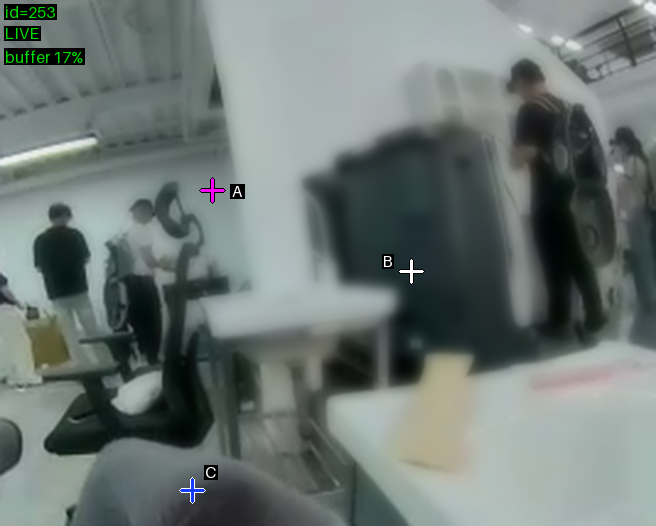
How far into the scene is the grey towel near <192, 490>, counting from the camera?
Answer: 9 cm
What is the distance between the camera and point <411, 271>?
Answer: 146 cm
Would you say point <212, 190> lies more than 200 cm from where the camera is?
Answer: yes
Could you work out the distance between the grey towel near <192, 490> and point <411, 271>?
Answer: 142 cm
